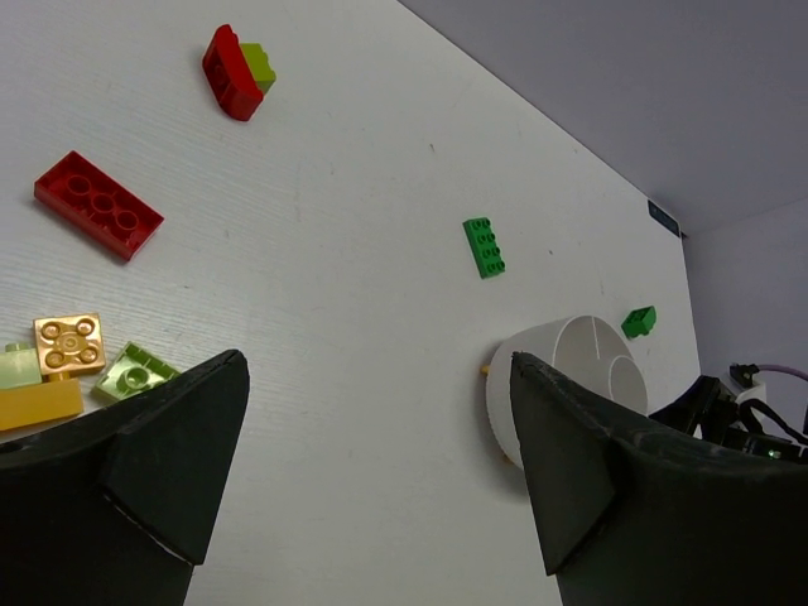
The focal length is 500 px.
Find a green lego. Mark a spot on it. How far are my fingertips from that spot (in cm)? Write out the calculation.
Where the fingertips would meet: at (376, 363), depth ≈ 14.9 cm
Green lego: at (481, 236), depth ≈ 52.8 cm
Forward = object depth − fingertip depth = 52.8 − 14.9 = 37.9 cm
Right of the fingertips ≈ 9.8 cm
Down from the fingertips ≈ -9.2 cm
Straight-line distance = √(forward² + right² + down²) = √(37.9² + 9.8² + (-9.2)²) = 40.2 cm
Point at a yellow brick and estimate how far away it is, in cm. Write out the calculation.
Position in the image: (29, 404)
Opposite edges: (35, 386), (42, 422)
Apparent size = √((42 − 35)² + (422 − 386)²) = 37 px
Physical size ≈ 1.9 cm
Depth = focal length × physical size ÷ apparent size = 500 × 1.9 ÷ 37 = 25.7 cm
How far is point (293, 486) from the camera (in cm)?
34.9
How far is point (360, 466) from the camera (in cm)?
38.5
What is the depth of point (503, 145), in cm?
61.1
